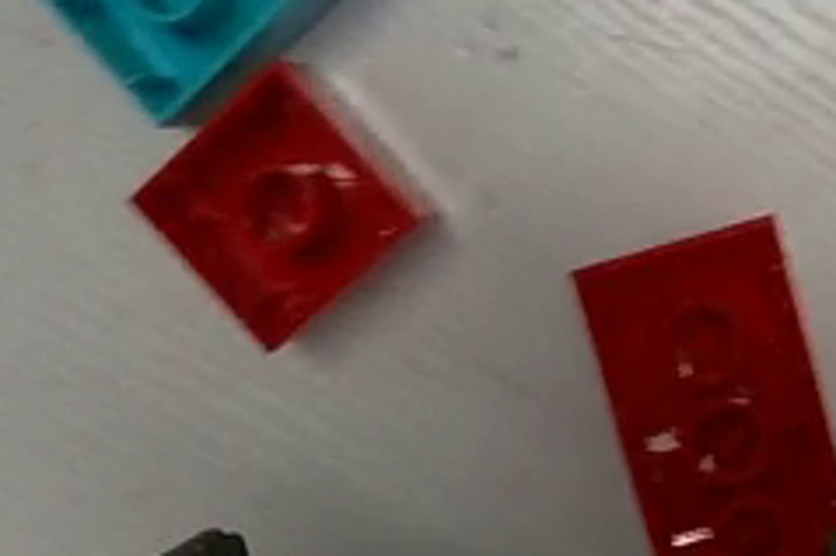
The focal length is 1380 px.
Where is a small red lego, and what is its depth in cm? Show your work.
Pixel: (694, 319)
Opposite edges: (627, 466), (822, 411)
Apparent span = sqrt((822 - 627)**2 + (466 - 411)**2) = 203 px
True span ~ 3.1 cm
Depth = focal length * true span / apparent span = 1380 * 3.1 / 203 = 21.1 cm
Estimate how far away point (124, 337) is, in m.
0.233
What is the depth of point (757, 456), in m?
0.211
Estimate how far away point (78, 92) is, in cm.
22.5
